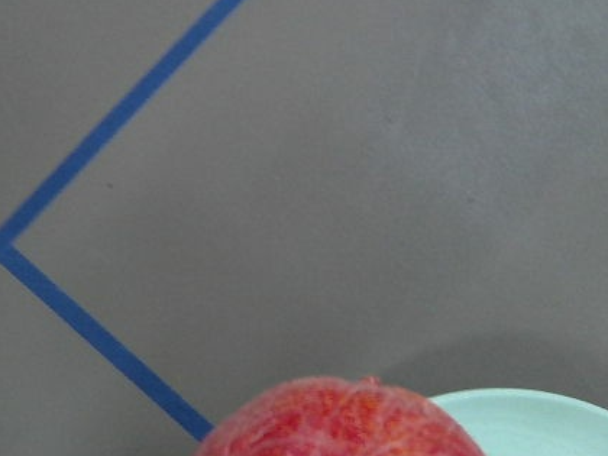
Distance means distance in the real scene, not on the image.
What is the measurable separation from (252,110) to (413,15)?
0.090 metres

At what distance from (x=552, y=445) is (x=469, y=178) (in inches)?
4.81

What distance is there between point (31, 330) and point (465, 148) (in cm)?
21.8

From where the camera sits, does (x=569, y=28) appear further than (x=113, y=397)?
Yes

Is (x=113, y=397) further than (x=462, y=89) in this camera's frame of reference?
No

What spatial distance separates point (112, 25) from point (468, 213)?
19.1cm

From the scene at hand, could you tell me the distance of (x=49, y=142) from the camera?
0.309 m

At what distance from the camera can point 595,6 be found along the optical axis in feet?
1.070

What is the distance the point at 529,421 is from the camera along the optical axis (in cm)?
28.9

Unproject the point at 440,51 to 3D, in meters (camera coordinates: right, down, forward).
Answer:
(0.065, -0.084, 0.321)

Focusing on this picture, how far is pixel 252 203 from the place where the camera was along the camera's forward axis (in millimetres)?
310

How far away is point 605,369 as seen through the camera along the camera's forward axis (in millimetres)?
309

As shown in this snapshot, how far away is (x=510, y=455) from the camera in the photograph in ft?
0.965

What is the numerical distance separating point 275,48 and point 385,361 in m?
0.155

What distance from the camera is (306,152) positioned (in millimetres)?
314

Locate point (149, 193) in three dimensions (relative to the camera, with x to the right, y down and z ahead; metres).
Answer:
(-0.072, -0.016, 0.309)

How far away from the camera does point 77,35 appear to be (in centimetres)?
31.5

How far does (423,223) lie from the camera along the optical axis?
31.2 cm

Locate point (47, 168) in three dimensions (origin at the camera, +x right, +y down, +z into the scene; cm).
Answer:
(-12.0, -2.8, 30.8)
